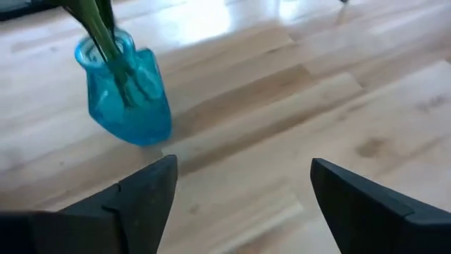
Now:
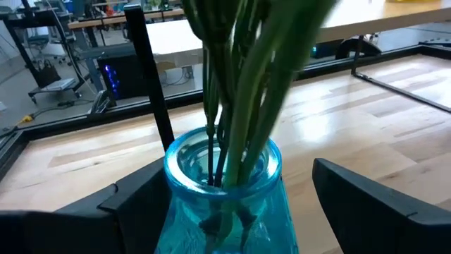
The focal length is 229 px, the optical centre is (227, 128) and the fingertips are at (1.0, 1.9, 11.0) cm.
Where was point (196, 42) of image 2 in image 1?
out of view
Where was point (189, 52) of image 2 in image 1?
out of view
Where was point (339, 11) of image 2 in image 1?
out of view
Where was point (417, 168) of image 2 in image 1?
[292, 44]
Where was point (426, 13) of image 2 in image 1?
out of view
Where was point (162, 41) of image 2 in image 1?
out of view
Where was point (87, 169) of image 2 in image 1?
[48, 54]
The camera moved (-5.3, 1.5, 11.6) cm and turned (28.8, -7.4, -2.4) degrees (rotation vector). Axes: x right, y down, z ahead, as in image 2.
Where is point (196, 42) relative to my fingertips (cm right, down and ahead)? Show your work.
Match in image 1: out of view, so can't triangulate
Depth ~ 18.6 cm
Right of the camera = (x - centre x) * depth / focal length = (196 - 227) * 18.6 / 229 = -2.5 cm
Down from the camera = (y - centre y) * depth / focal length = (42 - 128) * 18.6 / 229 = -7.0 cm
Offset = (right, down, depth) - fingertips = (-2.5, -7.0, 18.6) - (1.0, 1.9, 11.0) = (-3.5, -8.9, 7.6) cm
Would the fingertips close on that exact spot? no
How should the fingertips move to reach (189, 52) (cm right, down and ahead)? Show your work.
Match in image 1: out of view, so can't triangulate
Depth ~ 16.7 cm
Right of the camera = (x - centre x) * depth / focal length = (189 - 227) * 16.7 / 229 = -2.8 cm
Down from the camera = (y - centre y) * depth / focal length = (52 - 128) * 16.7 / 229 = -5.5 cm
Offset = (right, down, depth) - fingertips = (-2.8, -5.5, 16.7) - (1.0, 1.9, 11.0) = (-3.8, -7.4, 5.7) cm
Would the fingertips close on that exact spot? no
